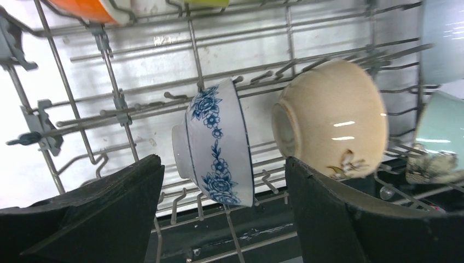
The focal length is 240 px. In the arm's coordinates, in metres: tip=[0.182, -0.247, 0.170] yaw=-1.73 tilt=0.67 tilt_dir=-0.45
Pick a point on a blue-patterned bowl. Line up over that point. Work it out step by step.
Blue-patterned bowl: pixel (216, 143)
Where the gripper would land: (217, 152)
Gap right in the image ≈ 0.000 m
Gap up in the image ≈ 0.005 m
Image right, in the arm's axes = (cos(yaw), sin(yaw)) = (cos(-1.73), sin(-1.73)) = (-0.159, -0.987)
Image up, in the arm's axes = (-sin(yaw), cos(yaw)) = (0.987, -0.159)
Move = gap right · image right + gap up · image up = 0.000 · (-0.159, -0.987) + 0.005 · (0.987, -0.159) = (0.005, -0.001) m
New position = tip + move = (0.182, -0.247) + (0.005, -0.001) = (0.187, -0.248) m
Distance to move = √(0.005² + (-0.001)²) = 0.005 m
Already lined up (within 0.02 m)? 0.005 < 0.02, so yes
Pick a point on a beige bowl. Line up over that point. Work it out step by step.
Beige bowl: pixel (334, 118)
Where the gripper would land: (217, 152)
Gap right in the image ≈ 0.094 m
Gap up in the image ≈ 0.020 m
Image right, in the arm's axes = (cos(yaw), sin(yaw)) = (cos(-1.73), sin(-1.73)) = (-0.159, -0.987)
Image up, in the arm's axes = (-sin(yaw), cos(yaw)) = (0.987, -0.159)
Move = gap right · image right + gap up · image up = 0.094 · (-0.159, -0.987) + 0.020 · (0.987, -0.159) = (0.005, -0.096) m
New position = tip + move = (0.182, -0.247) + (0.005, -0.096) = (0.187, -0.343) m
Distance to move = √(0.005² + (-0.096)²) = 0.096 m
Already lined up (within 0.02 m)? 0.096 ≥ 0.02, so no
